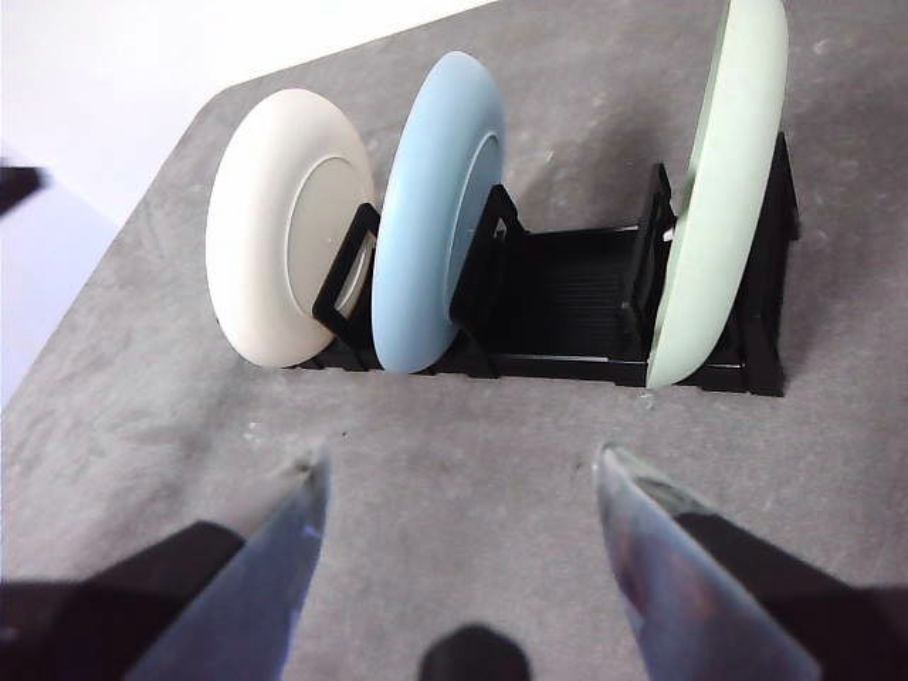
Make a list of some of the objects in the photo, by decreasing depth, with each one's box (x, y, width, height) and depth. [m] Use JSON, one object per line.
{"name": "cream plate", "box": [206, 89, 169, 278], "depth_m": 0.418}
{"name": "light blue plate", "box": [372, 52, 132, 321], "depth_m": 0.321}

